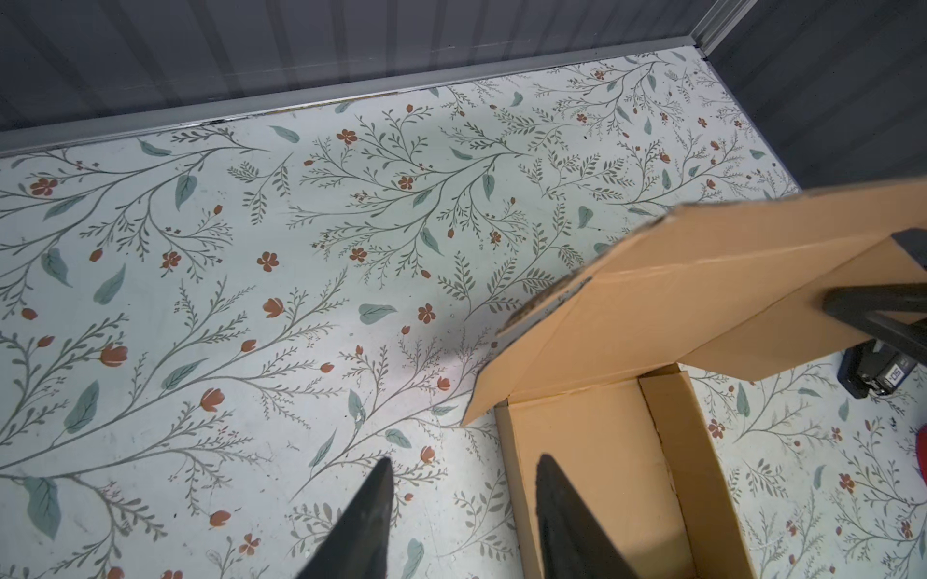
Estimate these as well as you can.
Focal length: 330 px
| the box at (x=706, y=290) depth along approach from the fingertips | 85 millimetres |
| gripper lateral delta to the box at (x=706, y=290) | Right 124 millimetres |
| gripper-frame up/down to the box at (x=706, y=290) | Up 13 millimetres |
